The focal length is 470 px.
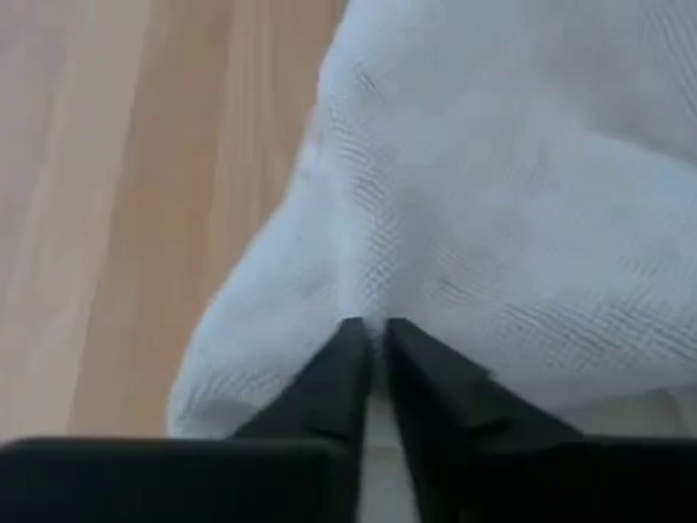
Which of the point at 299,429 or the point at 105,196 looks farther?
the point at 105,196

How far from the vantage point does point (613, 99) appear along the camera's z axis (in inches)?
5.62

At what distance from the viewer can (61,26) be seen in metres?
0.256

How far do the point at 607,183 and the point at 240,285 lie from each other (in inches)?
4.10

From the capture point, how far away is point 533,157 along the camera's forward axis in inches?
5.35

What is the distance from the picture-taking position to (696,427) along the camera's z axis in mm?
117

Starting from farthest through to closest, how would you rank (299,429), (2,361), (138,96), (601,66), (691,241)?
(138,96), (2,361), (601,66), (691,241), (299,429)

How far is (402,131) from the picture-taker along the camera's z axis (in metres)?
0.134

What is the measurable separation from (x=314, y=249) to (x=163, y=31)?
6.87 inches

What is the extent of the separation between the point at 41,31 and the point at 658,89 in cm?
30.0

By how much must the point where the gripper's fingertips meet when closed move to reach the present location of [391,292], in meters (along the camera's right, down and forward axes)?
(0.004, -0.013, 0.007)

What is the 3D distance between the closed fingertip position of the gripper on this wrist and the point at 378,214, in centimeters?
3.6

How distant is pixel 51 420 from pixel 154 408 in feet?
0.140

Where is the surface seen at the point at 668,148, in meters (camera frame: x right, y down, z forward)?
(0.092, -0.032, 0.138)

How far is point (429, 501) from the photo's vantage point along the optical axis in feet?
0.258

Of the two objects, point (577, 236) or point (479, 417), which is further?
point (577, 236)

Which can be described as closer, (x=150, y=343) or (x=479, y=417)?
(x=479, y=417)

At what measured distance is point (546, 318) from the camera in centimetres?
11.2

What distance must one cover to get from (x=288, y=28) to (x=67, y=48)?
12.8cm

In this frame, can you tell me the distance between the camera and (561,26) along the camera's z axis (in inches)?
5.79

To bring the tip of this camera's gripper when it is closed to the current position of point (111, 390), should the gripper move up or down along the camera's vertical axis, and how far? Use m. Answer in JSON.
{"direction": "down", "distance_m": 0.026}

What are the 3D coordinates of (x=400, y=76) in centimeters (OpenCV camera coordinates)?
(1.5, -5.3, 13.6)

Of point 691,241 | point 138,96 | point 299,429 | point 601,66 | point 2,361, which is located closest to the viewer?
point 299,429

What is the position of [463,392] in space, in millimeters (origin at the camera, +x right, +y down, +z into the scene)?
(17, 19, 70)

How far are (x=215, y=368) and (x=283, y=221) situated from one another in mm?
47

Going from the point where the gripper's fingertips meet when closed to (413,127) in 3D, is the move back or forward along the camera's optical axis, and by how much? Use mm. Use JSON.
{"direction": "forward", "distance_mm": 26}

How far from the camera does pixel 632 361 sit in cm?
10.8
